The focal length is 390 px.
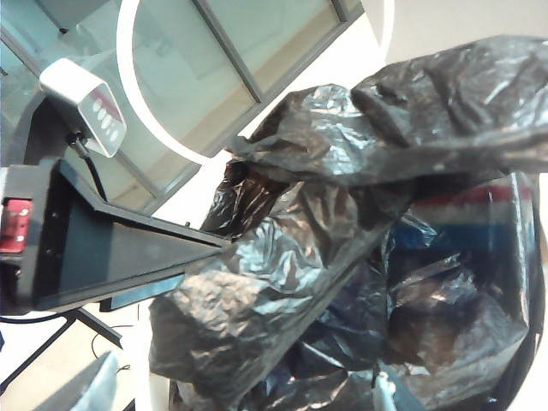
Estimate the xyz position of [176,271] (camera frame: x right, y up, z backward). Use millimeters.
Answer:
(-45, -29, -172)

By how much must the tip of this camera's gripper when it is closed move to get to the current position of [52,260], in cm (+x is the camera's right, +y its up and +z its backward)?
(-8.0, 1.5, -5.7)

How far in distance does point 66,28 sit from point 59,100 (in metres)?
2.631

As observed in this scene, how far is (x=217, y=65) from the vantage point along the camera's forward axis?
279.0 centimetres

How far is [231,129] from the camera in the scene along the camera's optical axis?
299.0cm

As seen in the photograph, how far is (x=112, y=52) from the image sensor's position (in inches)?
95.36

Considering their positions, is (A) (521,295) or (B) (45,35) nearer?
(A) (521,295)

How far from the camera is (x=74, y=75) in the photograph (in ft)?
0.675

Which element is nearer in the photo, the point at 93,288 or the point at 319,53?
the point at 93,288

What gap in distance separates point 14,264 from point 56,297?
20mm

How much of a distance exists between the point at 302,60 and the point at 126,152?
1521 mm

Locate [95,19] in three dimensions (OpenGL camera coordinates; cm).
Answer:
(-109.6, 110.6, -233.7)

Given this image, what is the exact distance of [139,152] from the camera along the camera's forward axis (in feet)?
8.674

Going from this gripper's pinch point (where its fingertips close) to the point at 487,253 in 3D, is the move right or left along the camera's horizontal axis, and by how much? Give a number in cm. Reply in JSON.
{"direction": "right", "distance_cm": 9.1}

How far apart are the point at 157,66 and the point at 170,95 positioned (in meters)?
0.202

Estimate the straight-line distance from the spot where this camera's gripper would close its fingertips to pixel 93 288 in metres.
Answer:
0.090

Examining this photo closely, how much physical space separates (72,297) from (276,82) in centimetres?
306.1

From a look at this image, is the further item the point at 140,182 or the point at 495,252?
the point at 140,182

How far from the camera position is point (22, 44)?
2254 millimetres

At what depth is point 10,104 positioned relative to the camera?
2.253 m

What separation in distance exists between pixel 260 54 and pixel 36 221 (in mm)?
2994

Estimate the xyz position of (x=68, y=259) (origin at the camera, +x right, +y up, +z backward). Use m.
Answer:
(-0.085, -0.023, -0.159)

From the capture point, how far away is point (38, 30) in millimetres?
2277

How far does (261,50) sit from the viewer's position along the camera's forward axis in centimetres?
291.2
